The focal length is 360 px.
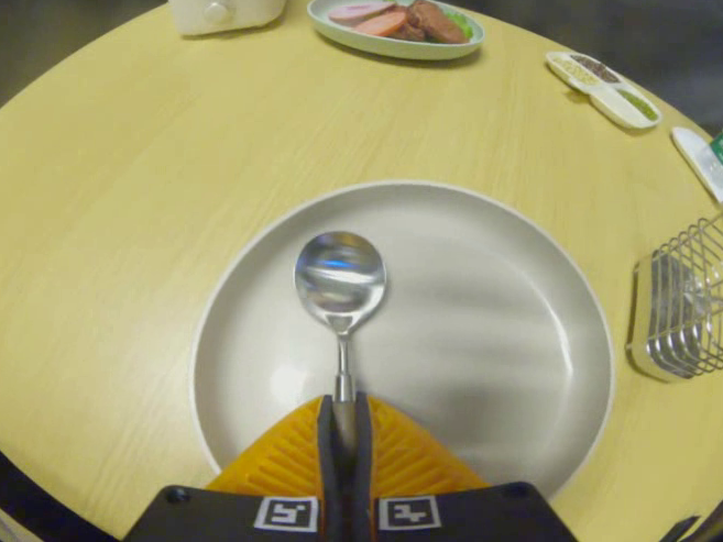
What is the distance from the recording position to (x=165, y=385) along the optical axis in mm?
161

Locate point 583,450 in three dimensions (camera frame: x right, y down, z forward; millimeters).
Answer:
(115, 107, 137)

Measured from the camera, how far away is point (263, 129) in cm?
24.5

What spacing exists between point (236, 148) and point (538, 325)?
0.24 m

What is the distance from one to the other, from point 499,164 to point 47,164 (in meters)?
0.39

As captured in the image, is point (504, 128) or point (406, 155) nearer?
point (406, 155)

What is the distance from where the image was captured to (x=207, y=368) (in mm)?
149

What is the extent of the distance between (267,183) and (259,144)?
0.04 meters

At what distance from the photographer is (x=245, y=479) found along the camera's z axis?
3.20 inches

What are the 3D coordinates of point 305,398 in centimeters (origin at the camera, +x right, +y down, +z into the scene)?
(-2.6, 7.0, 16.0)

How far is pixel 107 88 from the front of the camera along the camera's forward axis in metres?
0.26

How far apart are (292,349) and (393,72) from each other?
301 millimetres

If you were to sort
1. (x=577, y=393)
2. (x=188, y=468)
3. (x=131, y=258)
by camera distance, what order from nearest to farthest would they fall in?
(x=188, y=468) < (x=577, y=393) < (x=131, y=258)

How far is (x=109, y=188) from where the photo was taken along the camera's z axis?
0.21m

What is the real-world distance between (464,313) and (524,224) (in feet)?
0.23

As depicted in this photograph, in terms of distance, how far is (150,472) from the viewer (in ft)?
0.46

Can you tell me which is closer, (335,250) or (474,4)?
(335,250)

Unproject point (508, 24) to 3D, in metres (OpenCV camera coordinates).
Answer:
(0.254, -0.469, 0.427)

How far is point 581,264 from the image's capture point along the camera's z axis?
220mm

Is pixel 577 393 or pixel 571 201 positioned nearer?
pixel 577 393

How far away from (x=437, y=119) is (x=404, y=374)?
228 millimetres

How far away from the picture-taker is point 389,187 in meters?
0.19

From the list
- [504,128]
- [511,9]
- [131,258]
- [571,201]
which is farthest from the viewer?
[511,9]
